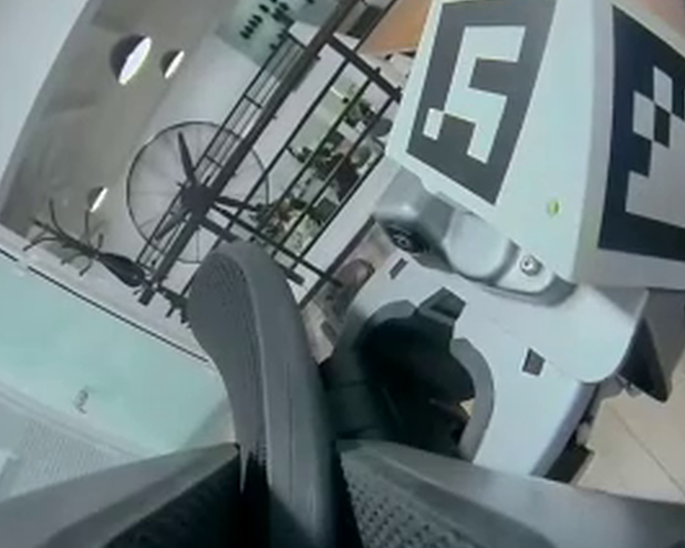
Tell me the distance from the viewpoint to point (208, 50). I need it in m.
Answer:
5.611 meters.
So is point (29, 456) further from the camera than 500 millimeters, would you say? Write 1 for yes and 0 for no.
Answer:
1
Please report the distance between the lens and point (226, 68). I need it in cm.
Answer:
585.9 centimeters.
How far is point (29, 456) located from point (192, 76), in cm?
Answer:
620.6 centimeters.
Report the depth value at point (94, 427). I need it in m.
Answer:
1.479 meters.
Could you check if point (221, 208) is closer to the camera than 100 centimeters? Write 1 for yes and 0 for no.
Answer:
0
